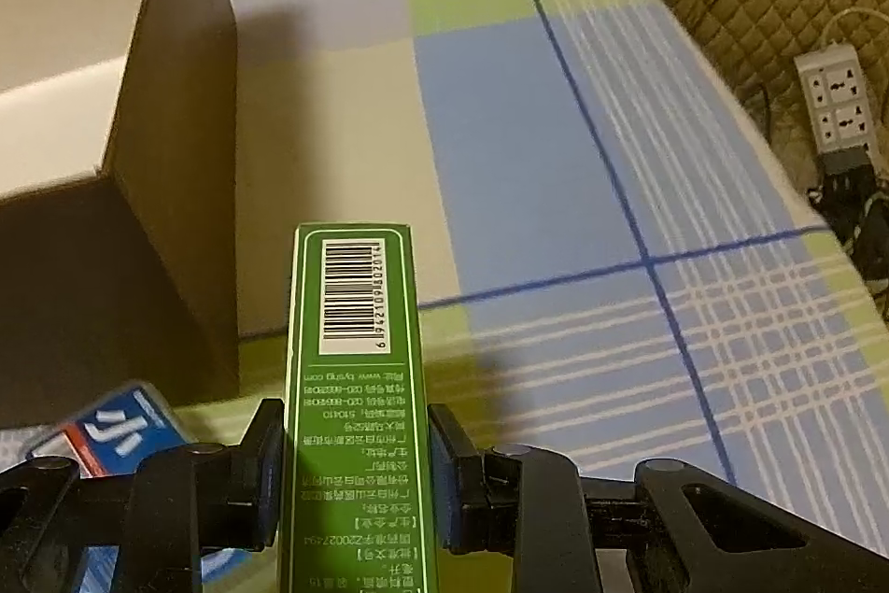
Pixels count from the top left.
Q: how wide would u say the barcode at <354, 277> is
Give it in cm.
A: 1.4 cm or so.
Q: How far does the barcode at <354, 277> lie from the point of view of this shot? Give it in cm.
A: It's 15.2 cm away.
Q: How far does the box at <27, 92> lie from the point of view of this shot? Give it in cm.
A: Close to 40.4 cm.
